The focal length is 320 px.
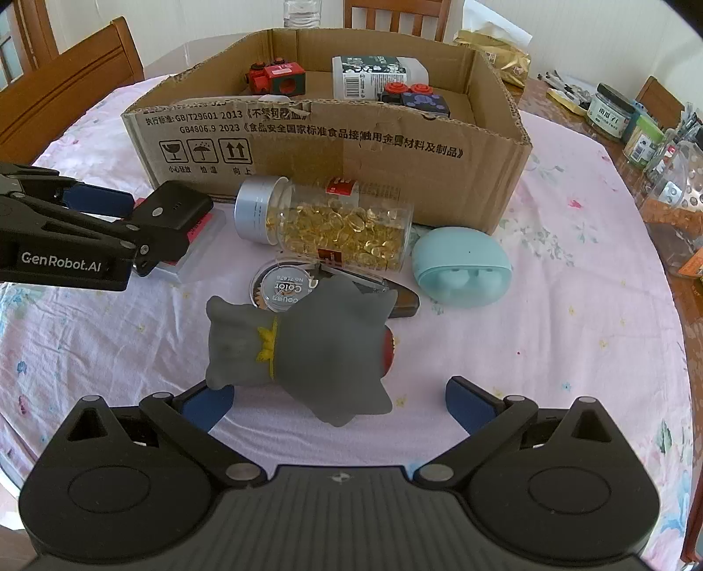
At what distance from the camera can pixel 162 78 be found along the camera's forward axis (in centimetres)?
35.6

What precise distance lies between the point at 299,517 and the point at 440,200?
17.1cm

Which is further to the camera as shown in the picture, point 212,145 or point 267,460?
point 212,145

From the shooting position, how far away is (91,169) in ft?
0.793

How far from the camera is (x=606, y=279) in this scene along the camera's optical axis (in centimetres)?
18.9

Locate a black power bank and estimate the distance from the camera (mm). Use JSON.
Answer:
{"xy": [176, 211], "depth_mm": 183}

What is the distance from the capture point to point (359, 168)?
0.170 metres

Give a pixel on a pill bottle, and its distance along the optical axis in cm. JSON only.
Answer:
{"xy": [325, 220], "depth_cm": 16.0}

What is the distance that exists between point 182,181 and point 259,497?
218 mm

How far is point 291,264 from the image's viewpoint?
177 mm

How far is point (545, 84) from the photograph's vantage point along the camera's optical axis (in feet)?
1.403

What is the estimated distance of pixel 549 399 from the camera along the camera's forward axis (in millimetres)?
146

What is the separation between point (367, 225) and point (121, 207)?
16.6 cm

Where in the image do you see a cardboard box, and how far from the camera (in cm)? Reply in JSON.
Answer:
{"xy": [440, 176], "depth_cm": 16.1}

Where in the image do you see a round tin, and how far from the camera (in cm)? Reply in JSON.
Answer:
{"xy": [281, 286], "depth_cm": 16.8}

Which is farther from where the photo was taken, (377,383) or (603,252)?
(603,252)

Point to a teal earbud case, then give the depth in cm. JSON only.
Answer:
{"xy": [462, 268], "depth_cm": 16.3}

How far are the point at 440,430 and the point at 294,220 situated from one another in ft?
0.411

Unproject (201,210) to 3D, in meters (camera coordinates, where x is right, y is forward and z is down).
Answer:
(-0.087, 0.187, -0.057)

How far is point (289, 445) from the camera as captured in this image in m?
0.137

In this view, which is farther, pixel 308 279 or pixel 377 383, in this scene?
pixel 308 279

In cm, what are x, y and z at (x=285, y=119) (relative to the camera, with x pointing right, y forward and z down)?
(-2.9, 15.1, -9.5)
